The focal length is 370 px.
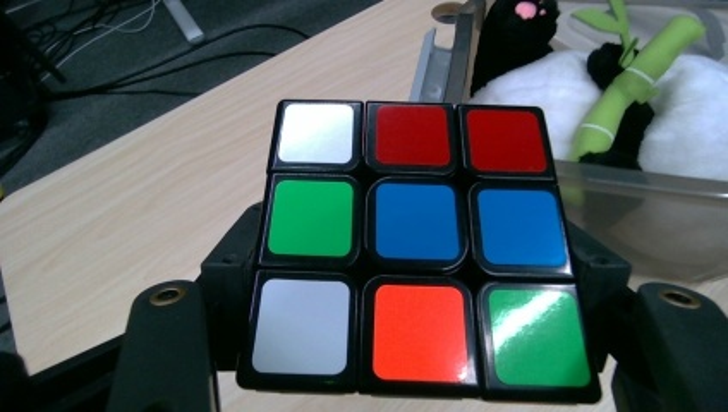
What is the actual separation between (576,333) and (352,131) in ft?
0.198

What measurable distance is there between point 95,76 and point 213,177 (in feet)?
5.192

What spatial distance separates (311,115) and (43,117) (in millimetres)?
1804

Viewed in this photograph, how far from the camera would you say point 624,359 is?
67mm

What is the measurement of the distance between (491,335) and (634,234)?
0.205 m

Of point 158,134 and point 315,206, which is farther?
point 158,134

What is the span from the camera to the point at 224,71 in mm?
1466

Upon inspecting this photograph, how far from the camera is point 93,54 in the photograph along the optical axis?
1.603m

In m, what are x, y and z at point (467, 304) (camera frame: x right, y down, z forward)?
(0.019, 0.018, 0.069)

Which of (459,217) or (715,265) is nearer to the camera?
(459,217)

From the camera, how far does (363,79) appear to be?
1.384 feet

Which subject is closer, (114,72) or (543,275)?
(543,275)

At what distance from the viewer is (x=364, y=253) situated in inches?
2.90

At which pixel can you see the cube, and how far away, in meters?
[416,251], 0.073 meters

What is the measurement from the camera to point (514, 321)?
68mm

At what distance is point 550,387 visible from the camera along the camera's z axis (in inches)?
2.48

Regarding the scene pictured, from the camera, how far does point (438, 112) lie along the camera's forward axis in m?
0.088

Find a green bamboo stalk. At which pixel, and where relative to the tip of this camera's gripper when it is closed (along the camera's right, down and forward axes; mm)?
(630,78), offset (145, -82, 100)

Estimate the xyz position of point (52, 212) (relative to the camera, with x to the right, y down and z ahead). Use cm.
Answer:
(-30.4, 0.6, 36.1)
